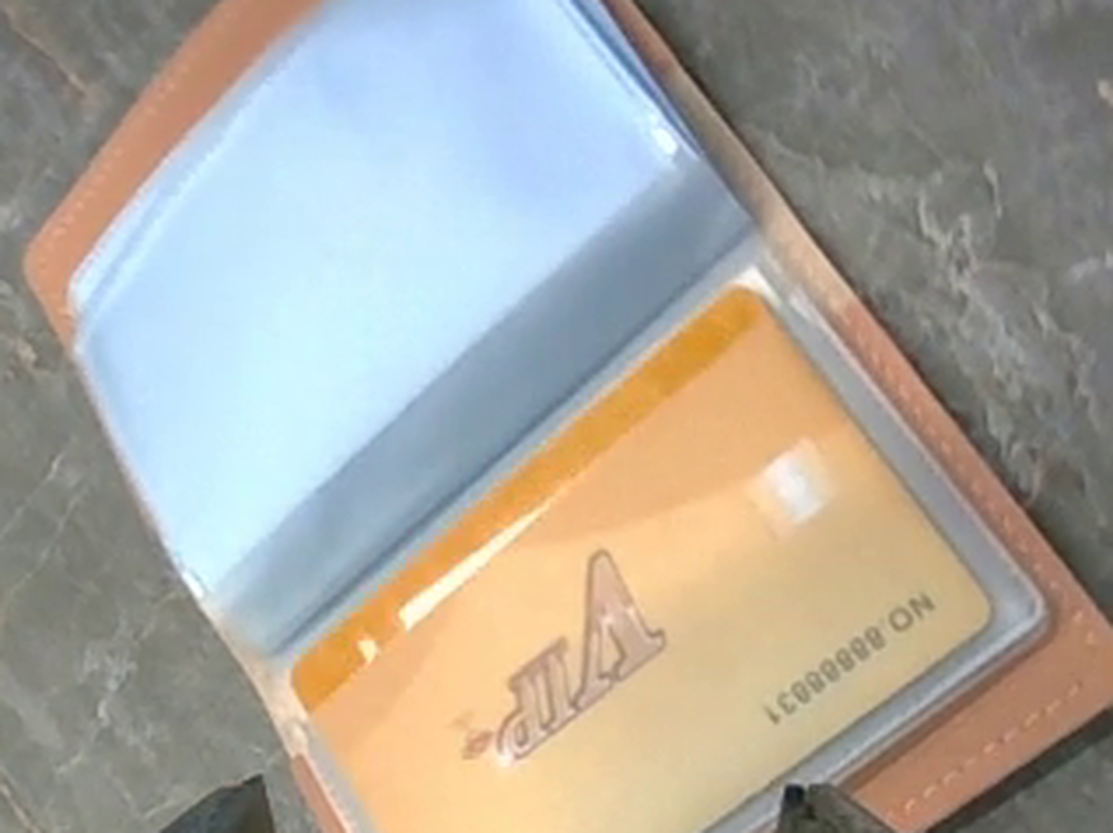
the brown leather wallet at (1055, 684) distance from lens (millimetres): 177
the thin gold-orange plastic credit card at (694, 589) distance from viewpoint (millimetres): 192
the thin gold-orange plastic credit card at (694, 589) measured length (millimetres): 86
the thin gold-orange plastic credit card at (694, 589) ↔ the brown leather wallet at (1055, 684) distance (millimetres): 45
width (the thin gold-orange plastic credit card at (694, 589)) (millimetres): 53
